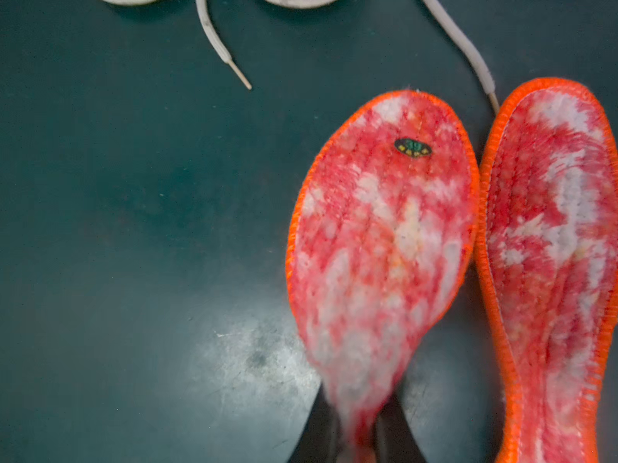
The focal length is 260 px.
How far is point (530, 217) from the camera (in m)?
0.139
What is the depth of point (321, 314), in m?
0.074
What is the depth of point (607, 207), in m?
0.136
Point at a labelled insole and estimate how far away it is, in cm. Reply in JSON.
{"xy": [383, 227], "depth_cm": 8.0}
